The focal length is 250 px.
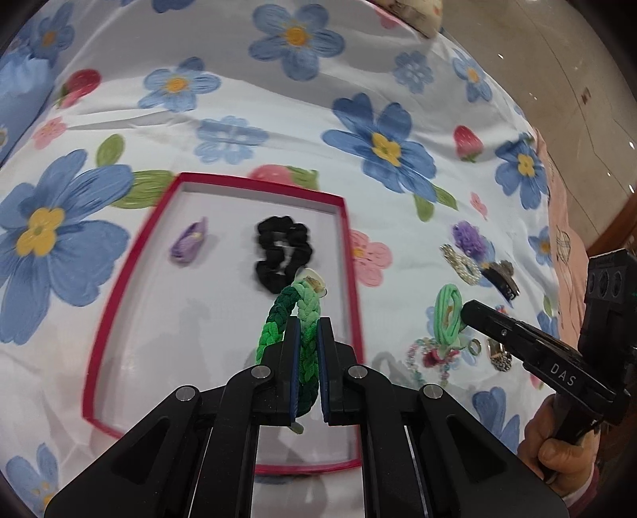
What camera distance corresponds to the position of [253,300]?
0.726ft

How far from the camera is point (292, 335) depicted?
10.6 cm

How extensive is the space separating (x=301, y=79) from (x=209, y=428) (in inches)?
19.58

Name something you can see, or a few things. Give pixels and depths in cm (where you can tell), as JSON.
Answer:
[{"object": "red tray", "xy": [349, 279], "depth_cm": 23.6}, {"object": "green braided bracelet", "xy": [308, 310]}]

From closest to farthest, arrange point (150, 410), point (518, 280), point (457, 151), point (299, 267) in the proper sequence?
point (150, 410) → point (299, 267) → point (518, 280) → point (457, 151)

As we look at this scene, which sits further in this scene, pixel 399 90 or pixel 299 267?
pixel 399 90

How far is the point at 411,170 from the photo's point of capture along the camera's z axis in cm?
46.7

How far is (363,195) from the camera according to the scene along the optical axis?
349 millimetres

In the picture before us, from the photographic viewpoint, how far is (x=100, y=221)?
200 mm

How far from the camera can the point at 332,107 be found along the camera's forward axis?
419 millimetres

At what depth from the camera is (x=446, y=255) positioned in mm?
347

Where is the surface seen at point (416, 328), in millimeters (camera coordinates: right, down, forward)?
(124, 76, 253)

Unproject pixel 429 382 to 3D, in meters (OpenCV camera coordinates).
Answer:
(0.131, 0.128, 0.216)

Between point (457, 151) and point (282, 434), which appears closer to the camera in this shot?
point (282, 434)

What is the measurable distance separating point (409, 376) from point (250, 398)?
0.205 meters

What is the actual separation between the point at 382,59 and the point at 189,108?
0.393 meters

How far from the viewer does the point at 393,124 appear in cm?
46.7

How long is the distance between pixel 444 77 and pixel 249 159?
51.6 cm
